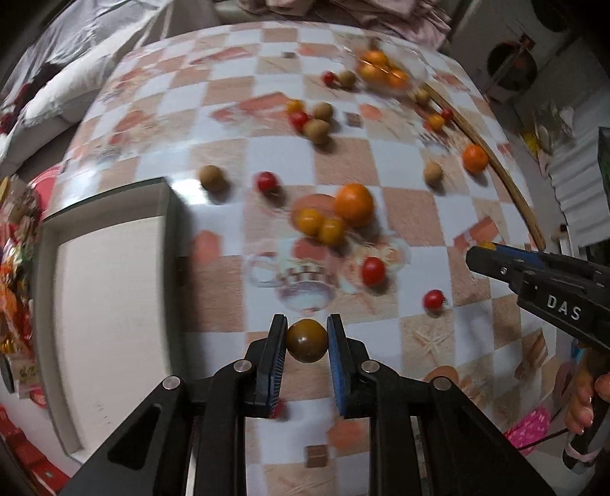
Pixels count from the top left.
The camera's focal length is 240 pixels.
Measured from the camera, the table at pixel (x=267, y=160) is 21.5 cm away.
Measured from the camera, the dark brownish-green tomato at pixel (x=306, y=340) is 10.9 cm away.
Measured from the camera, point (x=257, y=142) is 21.9 cm away.
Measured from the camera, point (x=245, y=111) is 22.8 cm away.
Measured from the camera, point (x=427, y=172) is 21.6 cm away.
